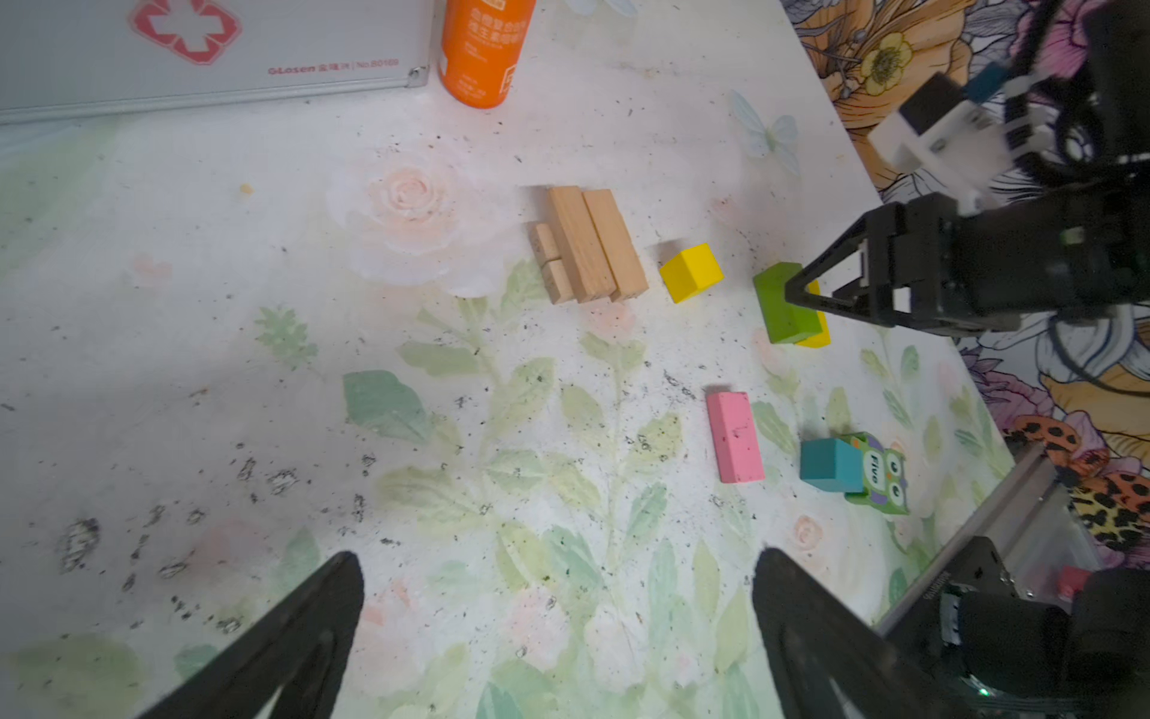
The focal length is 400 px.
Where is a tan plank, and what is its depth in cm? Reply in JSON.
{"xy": [577, 238], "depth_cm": 26.9}
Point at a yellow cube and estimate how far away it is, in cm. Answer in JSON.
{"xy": [692, 271], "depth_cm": 30.2}
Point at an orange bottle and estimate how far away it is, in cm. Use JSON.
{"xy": [485, 26], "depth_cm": 24.8}
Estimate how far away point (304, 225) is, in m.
0.232
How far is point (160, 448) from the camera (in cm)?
18.1
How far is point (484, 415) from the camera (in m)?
0.241
